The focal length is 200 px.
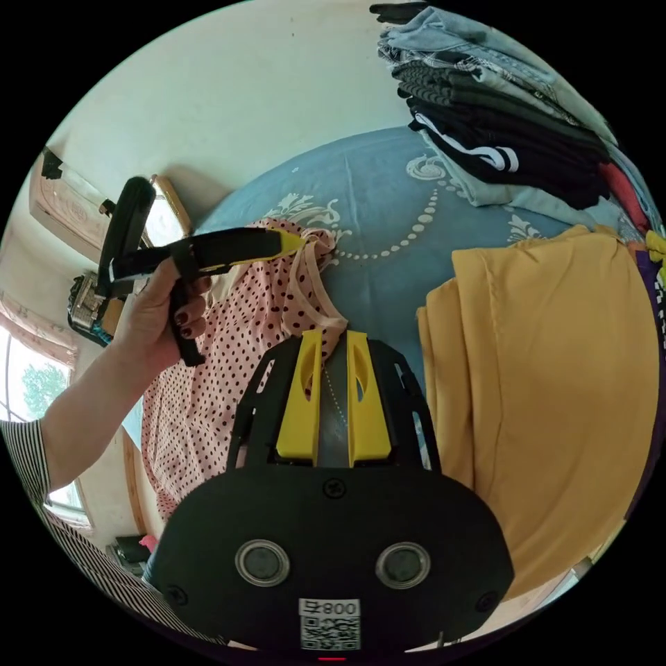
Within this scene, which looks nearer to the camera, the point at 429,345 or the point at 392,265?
the point at 429,345

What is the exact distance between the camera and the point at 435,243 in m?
0.232

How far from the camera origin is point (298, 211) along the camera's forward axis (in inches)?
15.11

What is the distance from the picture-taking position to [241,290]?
356 millimetres

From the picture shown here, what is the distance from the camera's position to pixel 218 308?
0.372m

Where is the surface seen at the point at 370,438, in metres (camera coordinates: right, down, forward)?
(0.012, 0.035, 0.065)

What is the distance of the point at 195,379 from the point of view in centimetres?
34.0

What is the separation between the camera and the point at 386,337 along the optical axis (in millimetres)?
221

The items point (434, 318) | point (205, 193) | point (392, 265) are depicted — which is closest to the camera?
point (434, 318)

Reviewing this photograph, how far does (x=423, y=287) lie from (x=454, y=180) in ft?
0.854

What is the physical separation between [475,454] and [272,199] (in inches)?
26.78

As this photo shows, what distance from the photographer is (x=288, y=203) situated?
41.8cm

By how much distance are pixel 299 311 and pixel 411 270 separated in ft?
0.511

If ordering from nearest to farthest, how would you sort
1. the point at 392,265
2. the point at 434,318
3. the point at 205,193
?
the point at 434,318
the point at 392,265
the point at 205,193

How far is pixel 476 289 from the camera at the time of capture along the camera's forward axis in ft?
0.500

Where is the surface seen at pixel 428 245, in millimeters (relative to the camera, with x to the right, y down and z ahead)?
(127, -133, 236)

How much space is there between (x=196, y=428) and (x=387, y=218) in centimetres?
51.7

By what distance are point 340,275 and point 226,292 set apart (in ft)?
0.867

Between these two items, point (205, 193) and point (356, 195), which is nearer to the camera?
point (356, 195)

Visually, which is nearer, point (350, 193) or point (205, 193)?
point (350, 193)

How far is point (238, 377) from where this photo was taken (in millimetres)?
288

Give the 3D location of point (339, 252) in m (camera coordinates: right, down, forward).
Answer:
(0.004, -0.142, 0.294)

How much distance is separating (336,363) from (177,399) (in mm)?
412
